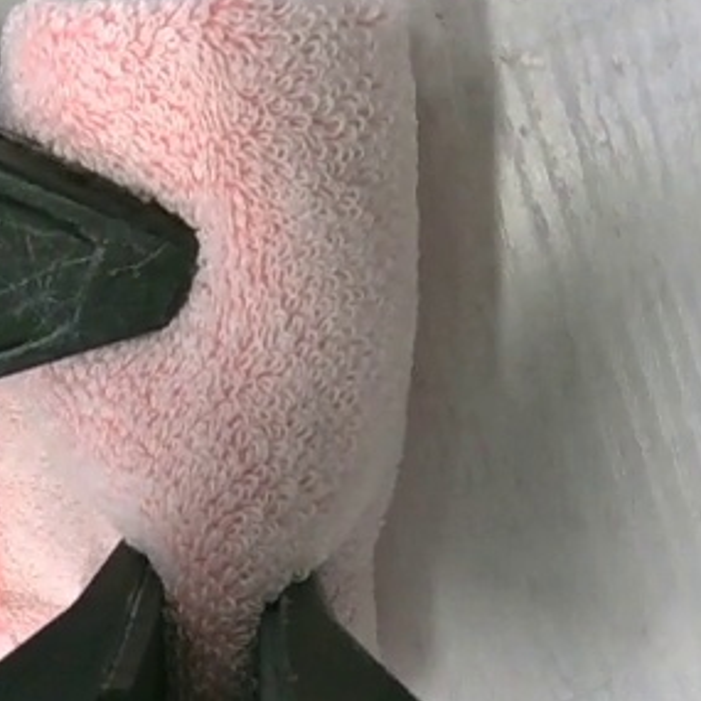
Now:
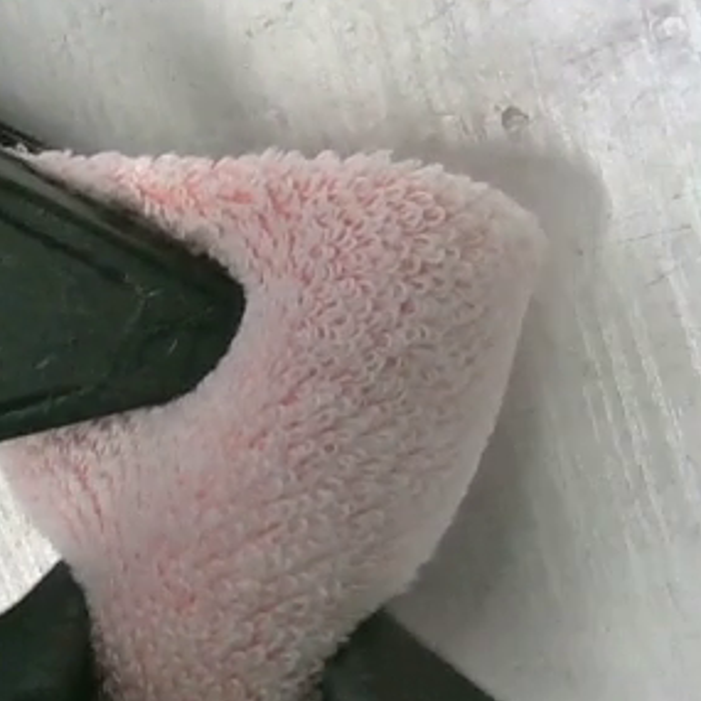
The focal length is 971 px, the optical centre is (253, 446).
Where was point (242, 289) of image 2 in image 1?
moved
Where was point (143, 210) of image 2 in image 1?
moved
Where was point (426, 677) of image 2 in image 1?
on the gripper
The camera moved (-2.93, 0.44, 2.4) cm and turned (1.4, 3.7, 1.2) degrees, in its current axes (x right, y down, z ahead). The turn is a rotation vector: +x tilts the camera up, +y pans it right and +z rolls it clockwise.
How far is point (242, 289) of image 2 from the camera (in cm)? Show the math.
Match in image 1: it moved, so can't triangulate
Depth by eye ≈ 11.4 cm
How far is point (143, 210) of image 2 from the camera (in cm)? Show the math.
Match in image 1: it moved, so can't triangulate
Depth by eye ≈ 11.5 cm
